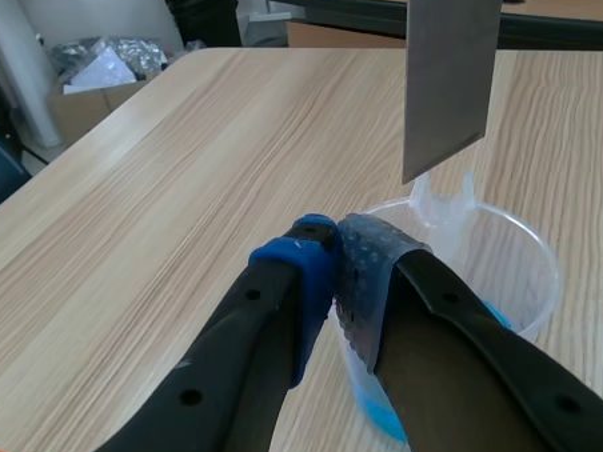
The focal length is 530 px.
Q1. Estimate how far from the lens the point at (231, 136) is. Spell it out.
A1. Five hundred one millimetres.

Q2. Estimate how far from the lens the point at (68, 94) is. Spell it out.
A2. Two thousand seven millimetres.

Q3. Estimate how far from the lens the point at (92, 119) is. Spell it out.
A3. Two thousand sixty-eight millimetres.

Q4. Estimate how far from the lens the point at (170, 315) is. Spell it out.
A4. Three hundred thirty millimetres.

